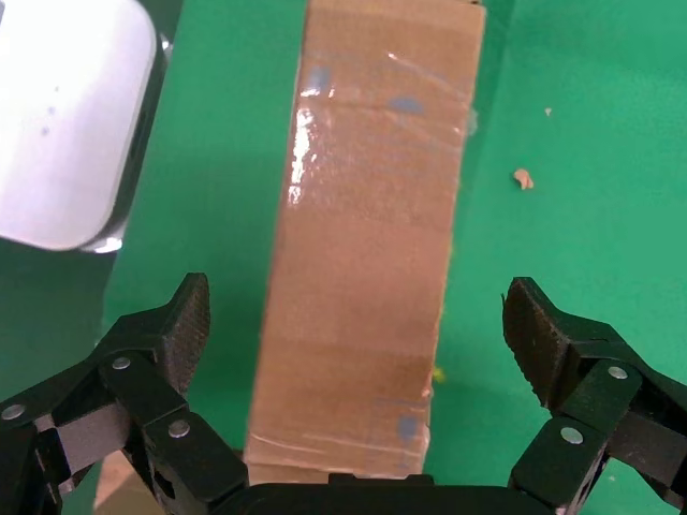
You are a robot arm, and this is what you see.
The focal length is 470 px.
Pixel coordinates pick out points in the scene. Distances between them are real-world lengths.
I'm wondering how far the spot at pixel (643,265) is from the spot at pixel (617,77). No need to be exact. 16 centimetres
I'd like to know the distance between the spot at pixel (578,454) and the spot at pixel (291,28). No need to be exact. 41 centimetres
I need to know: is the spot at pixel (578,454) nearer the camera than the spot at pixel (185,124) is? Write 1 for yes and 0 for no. 1
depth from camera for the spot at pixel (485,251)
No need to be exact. 39 centimetres
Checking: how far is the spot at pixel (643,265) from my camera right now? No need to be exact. 38 centimetres
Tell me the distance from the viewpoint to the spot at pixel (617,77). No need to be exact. 39 centimetres
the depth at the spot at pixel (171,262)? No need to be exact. 41 centimetres
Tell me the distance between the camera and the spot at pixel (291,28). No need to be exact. 41 centimetres
